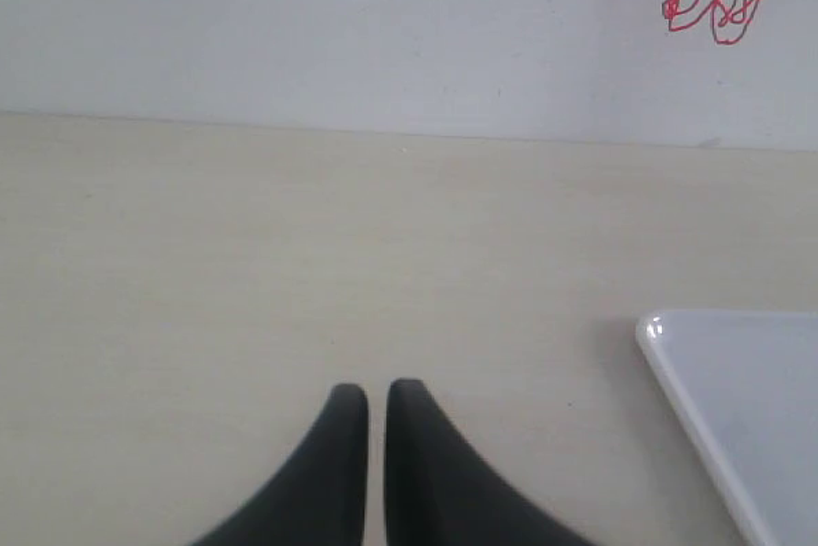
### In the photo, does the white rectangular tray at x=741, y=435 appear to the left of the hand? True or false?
false

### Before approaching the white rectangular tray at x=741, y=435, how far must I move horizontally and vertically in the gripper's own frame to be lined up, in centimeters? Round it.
right by 19 cm; down by 13 cm

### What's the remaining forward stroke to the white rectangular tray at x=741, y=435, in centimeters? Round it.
21 cm

